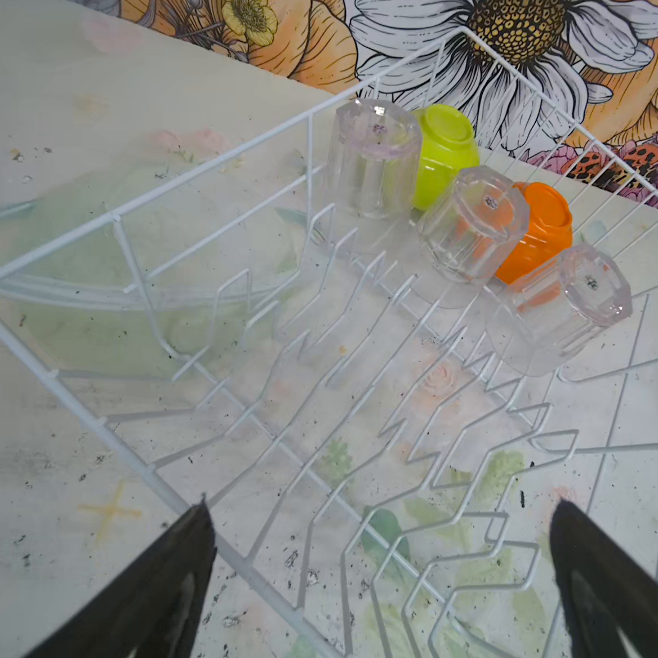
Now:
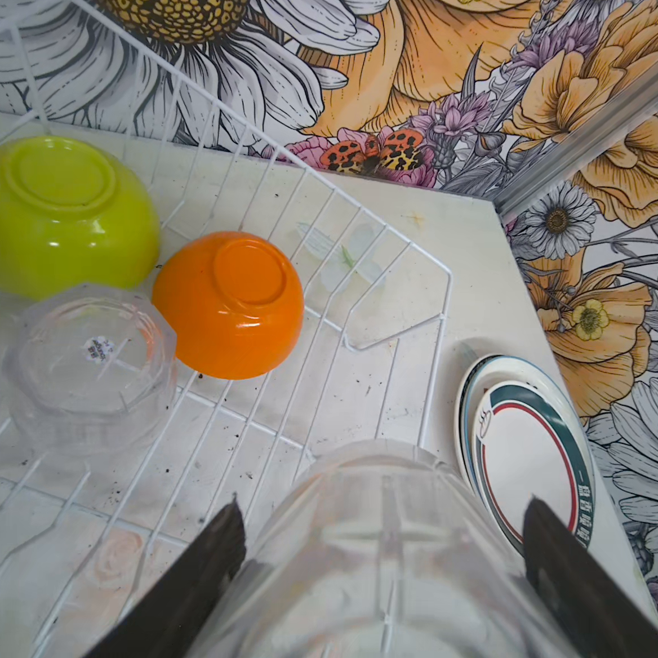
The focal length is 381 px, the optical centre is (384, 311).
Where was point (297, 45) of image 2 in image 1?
[582, 65]
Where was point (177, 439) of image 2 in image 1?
[467, 322]
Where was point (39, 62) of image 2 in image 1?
[413, 79]
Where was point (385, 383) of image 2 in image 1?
[617, 346]
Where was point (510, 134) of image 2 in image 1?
out of view
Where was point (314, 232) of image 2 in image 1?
hidden
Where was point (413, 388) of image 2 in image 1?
[643, 361]
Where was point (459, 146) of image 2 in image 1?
out of view
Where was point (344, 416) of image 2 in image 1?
[582, 357]
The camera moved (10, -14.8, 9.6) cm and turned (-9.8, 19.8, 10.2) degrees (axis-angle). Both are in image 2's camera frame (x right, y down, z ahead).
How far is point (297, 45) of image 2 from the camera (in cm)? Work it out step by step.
Same point in image 1: (582, 65)
Lens distortion: small, but non-square pixels can throw off triangulation
Depth by eye: about 34.2 cm
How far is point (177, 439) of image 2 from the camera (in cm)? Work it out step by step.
Same point in image 1: (467, 322)
Lens distortion: small, but non-square pixels can throw off triangulation
Depth by eye: about 28.4 cm
